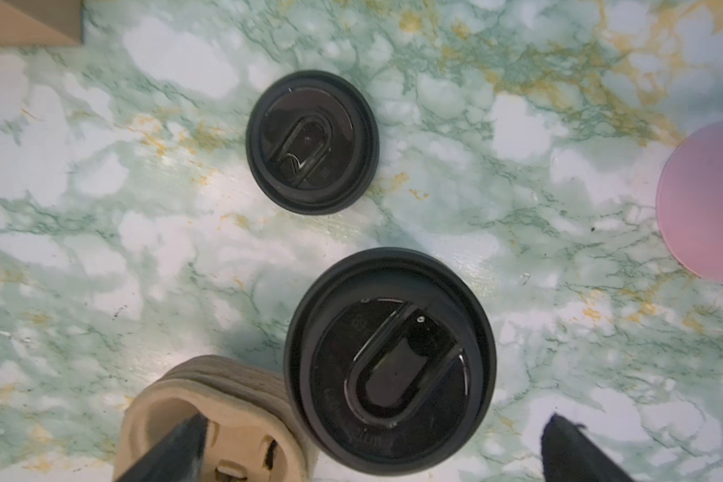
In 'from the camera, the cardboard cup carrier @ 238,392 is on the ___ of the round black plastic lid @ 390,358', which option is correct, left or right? Left.
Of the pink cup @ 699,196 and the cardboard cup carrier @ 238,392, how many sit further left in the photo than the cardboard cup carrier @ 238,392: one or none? None.
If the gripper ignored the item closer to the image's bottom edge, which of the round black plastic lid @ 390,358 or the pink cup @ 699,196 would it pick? The pink cup.
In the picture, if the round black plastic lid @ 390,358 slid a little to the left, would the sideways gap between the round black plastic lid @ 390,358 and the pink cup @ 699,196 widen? Yes.
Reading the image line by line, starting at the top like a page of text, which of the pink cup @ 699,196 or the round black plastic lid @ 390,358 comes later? The round black plastic lid.
